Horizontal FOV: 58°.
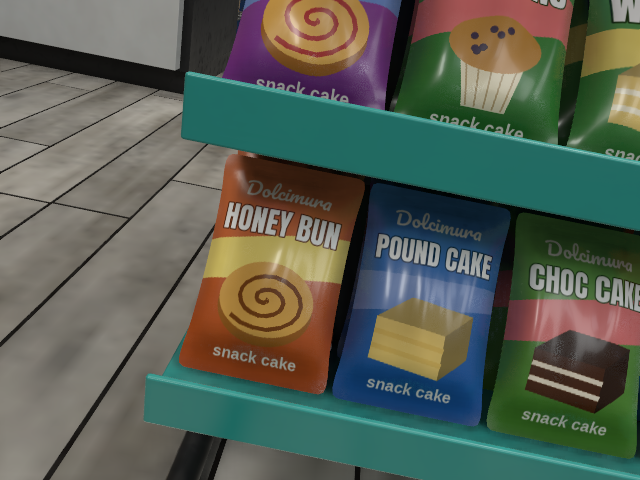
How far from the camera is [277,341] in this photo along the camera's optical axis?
37.2cm

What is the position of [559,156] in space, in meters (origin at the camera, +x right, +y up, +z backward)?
(0.122, 0.042, -0.291)

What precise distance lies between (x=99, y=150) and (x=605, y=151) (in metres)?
1.251

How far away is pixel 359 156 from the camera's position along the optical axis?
30.1 cm

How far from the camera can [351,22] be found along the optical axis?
0.330 metres

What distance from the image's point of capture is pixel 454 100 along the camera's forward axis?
0.331m

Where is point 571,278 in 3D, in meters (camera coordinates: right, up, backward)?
(0.167, -0.026, -0.379)

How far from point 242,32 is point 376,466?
0.272 m

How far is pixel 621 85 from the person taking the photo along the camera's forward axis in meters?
0.329

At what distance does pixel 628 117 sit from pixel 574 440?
208 mm

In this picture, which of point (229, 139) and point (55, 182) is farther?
point (55, 182)

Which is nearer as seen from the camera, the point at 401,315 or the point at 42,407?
the point at 401,315

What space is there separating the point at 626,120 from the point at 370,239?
169 mm

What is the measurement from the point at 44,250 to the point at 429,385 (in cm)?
75.9

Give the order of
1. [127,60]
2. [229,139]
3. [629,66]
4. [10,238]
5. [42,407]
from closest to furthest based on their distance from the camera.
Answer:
[229,139] < [629,66] < [42,407] < [10,238] < [127,60]

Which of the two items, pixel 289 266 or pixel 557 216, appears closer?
pixel 289 266

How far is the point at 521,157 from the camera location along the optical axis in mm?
293

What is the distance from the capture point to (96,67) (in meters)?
1.967

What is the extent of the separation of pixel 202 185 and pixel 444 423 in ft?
3.276

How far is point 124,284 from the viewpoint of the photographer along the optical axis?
0.877m

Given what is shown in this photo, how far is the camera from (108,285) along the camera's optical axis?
34.15 inches

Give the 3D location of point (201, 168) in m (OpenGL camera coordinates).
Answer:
(-0.285, 0.172, -1.376)

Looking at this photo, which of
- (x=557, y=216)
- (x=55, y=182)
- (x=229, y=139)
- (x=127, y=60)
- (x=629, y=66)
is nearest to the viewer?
(x=229, y=139)
